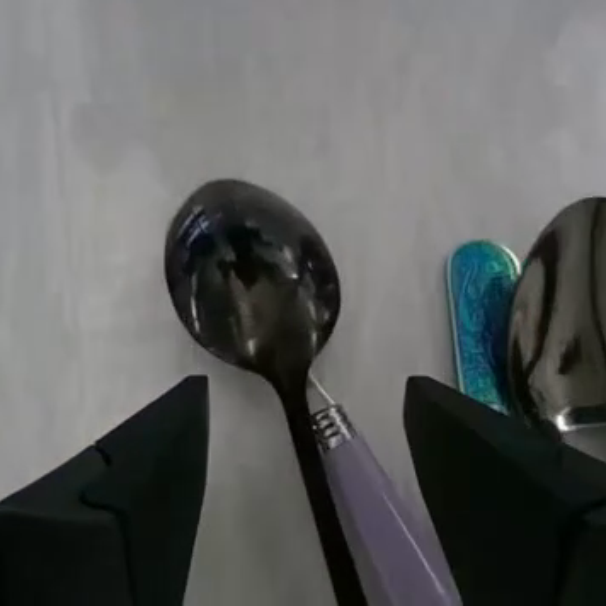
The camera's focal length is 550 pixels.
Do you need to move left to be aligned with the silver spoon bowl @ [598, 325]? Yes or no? no
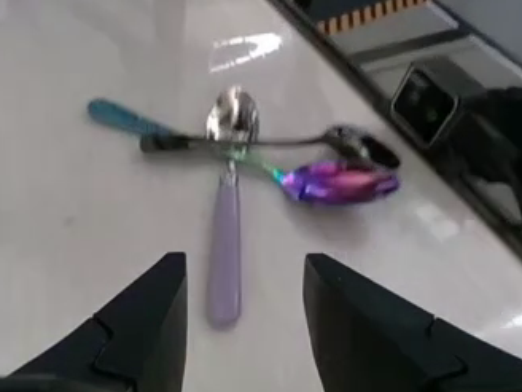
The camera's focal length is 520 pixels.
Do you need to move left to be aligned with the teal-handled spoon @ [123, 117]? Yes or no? yes
